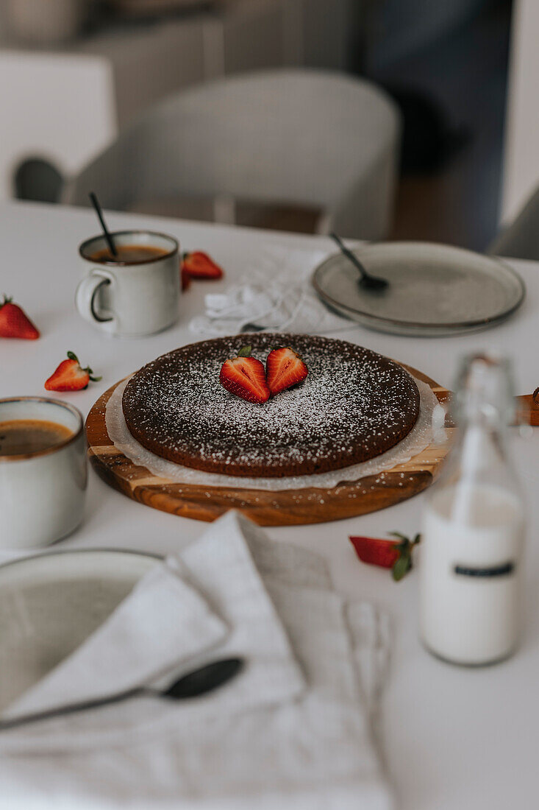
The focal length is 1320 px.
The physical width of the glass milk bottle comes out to 6.1 cm.
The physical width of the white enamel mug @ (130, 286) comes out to 9.9 cm.
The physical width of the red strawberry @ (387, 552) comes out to 2.5 cm.
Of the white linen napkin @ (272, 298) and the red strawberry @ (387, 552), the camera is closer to the red strawberry.
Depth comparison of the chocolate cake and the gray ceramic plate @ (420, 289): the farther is the gray ceramic plate.
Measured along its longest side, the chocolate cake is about 23.2 cm.
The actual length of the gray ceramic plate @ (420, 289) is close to 21.0 cm.
